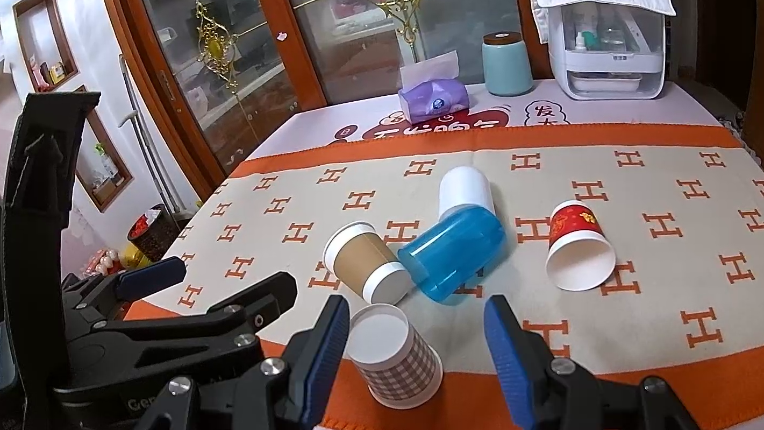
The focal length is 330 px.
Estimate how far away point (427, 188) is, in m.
0.503
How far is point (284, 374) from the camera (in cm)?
7.6
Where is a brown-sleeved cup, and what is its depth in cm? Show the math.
Location: (356, 255)
Opposite edges: (344, 284), (389, 249)
Span in the image = sqrt((389 - 344)^2 + (284 - 249)^2) = 57 px
True span: about 6.2 cm
Depth = focal length * true span / span in the image = 330 * 6.2 / 57 = 35.9 cm
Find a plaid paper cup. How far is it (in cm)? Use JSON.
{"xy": [401, 369], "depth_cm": 22.9}
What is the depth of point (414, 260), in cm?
32.4
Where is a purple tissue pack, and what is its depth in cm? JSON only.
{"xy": [437, 97], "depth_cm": 66.2}
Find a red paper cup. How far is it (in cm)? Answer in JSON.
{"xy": [580, 260], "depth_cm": 31.0}
